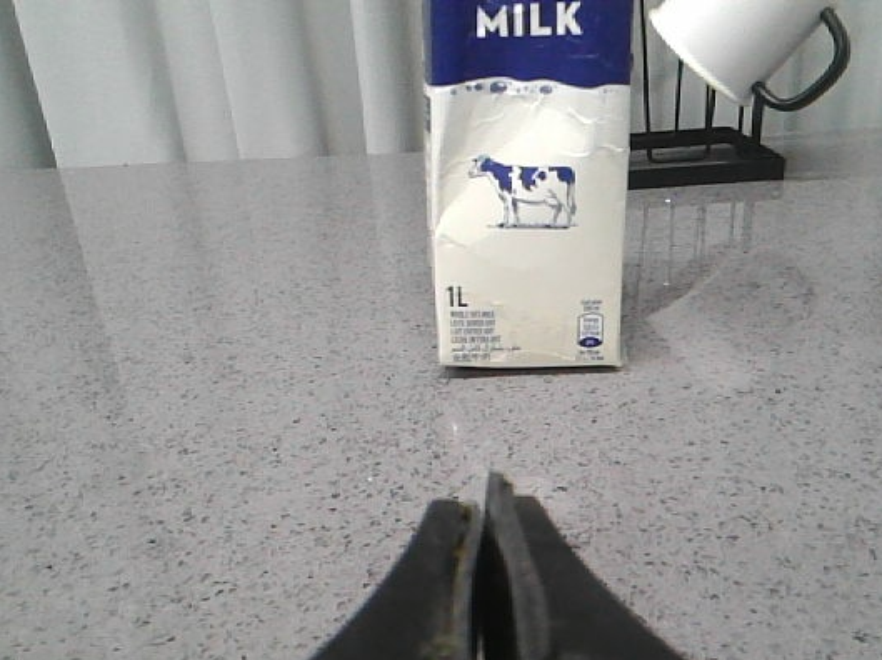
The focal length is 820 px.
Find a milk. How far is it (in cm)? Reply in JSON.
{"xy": [527, 234], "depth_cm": 30.4}
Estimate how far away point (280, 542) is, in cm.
24.5
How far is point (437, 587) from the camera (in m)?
0.090
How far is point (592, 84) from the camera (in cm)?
28.1
